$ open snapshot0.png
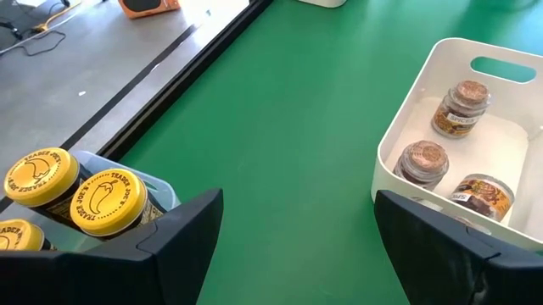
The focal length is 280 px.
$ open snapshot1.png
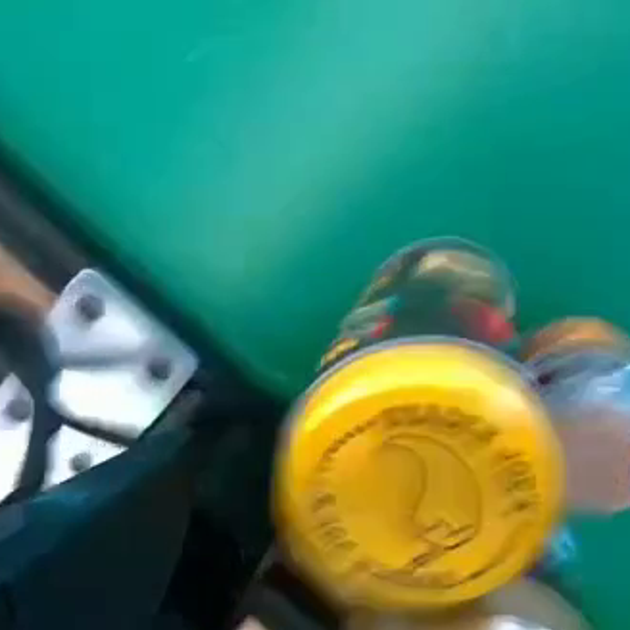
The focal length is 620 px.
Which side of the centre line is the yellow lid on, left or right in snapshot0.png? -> left
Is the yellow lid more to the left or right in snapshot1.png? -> right
